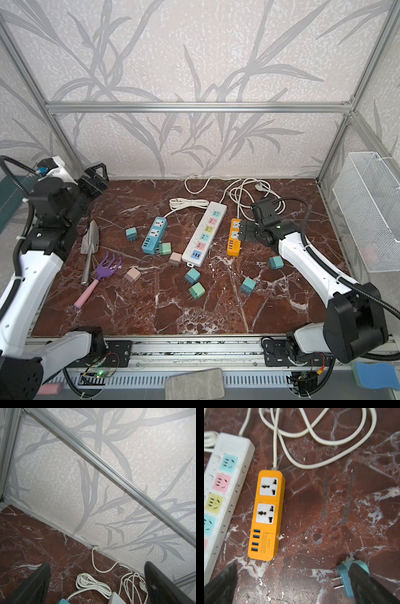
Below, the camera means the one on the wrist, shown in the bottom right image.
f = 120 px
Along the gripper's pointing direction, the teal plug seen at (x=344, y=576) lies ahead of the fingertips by 5.5 cm.
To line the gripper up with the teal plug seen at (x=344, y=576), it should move 8.8 cm to the right and 9.9 cm down.
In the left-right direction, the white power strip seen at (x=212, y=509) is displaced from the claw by 15.9 cm to the left.
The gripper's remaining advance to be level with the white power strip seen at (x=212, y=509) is 14.4 cm.
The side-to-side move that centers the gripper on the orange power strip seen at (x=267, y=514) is 4.4 cm to the left.
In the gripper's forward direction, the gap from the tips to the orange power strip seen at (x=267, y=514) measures 12.6 cm.
